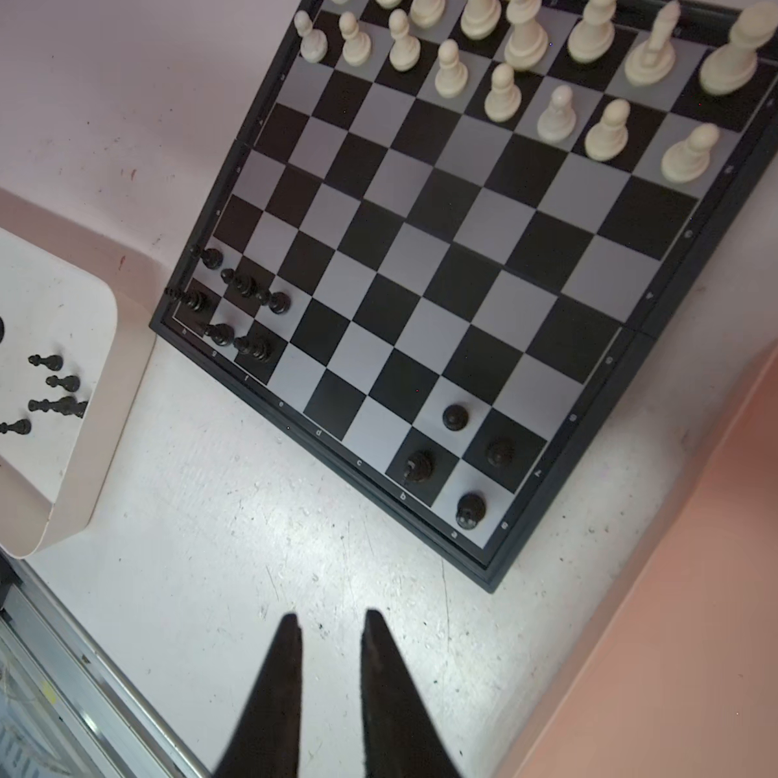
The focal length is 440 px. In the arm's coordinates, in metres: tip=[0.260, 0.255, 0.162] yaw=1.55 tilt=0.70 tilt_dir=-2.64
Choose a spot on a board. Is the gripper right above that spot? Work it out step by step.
Board: pixel (485, 266)
Spot straight below the gripper: (425, 530)
Error right in the image ≈ 0.034 m
Error up in the image ≈ 0.118 m
Image right, in the arm's axes = (cos(yaw), sin(yaw)) = (cos(1.55), sin(1.55)) = (0.021, 1.000)
Image up, in the arm's axes = (-sin(yaw), cos(yaw)) = (-1.000, 0.021)
Move = error right × image right + error up × image up = 0.034 × (0.021, 1.000) + 0.118 × (-1.000, 0.021) = (-0.117, 0.036) m
Goal = tip + move = (0.260, 0.255) + (-0.117, 0.036) = (0.143, 0.291) m
Length of the move = √((-0.117)² + 0.036²) = 0.122 m
Lined up (within 0.02 m)? 0.122 ≥ 0.02, so no
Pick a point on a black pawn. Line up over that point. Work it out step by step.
Black pawn: pixel (454, 414)
Spot straight below the gripper: (425, 530)
Error right in the image ≈ 0.017 m
Error up in the image ≈ 0.051 m
Image right, in the arm's axes = (cos(yaw), sin(yaw)) = (cos(1.55), sin(1.55)) = (0.021, 1.000)
Image up, in the arm's axes = (-sin(yaw), cos(yaw)) = (-1.000, 0.021)
Move = error right × image right + error up × image up = 0.017 × (0.021, 1.000) + 0.051 × (-1.000, 0.021) = (-0.051, 0.018) m
Goal = tip + move = (0.260, 0.255) + (-0.051, 0.018) = (0.209, 0.273) m
Length of the move = √((-0.051)² + 0.018²) = 0.054 m
Lined up before the move (within 0.02 m)? 0.054 ≥ 0.02, so no
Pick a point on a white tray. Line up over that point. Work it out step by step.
White tray: pixel (26, 482)
Spot straight below the gripper: (425, 530)
Error right in the image ≈ -0.321 m
Error up in the image ≈ 0.012 m
Image right, in the arm's axes = (cos(yaw), sin(yaw)) = (cos(1.55), sin(1.55)) = (0.021, 1.000)
Image up, in the arm's axes = (-sin(yaw), cos(yaw)) = (-1.000, 0.021)
Move = error right × image right + error up × image up = -0.321 × (0.021, 1.000) + 0.012 × (-1.000, 0.021) = (-0.019, -0.321) m
Goal = tip + move = (0.260, 0.255) + (-0.019, -0.321) = (0.241, -0.066) m
Length of the move = √((-0.019)² + (-0.321)²) = 0.322 m
Lined up before the move (within 0.02 m)? 0.322 ≥ 0.02, so no
